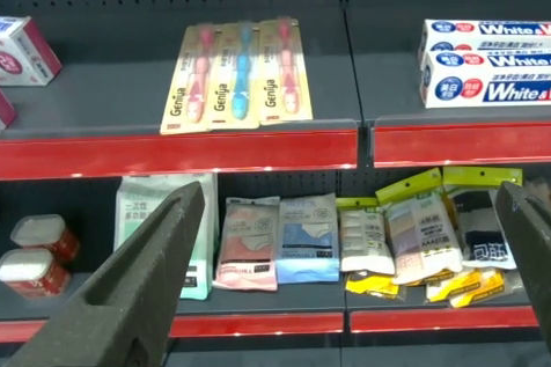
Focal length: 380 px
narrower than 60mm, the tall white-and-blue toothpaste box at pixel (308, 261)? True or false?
false

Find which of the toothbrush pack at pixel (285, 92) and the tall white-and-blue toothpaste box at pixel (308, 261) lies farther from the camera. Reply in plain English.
In this photo, of the toothbrush pack at pixel (285, 92) and the tall white-and-blue toothpaste box at pixel (308, 261), the more distant one is the tall white-and-blue toothpaste box.

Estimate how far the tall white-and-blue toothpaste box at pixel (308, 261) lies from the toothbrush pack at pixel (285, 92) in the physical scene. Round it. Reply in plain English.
From the toothbrush pack at pixel (285, 92) to the tall white-and-blue toothpaste box at pixel (308, 261) it is 14in.

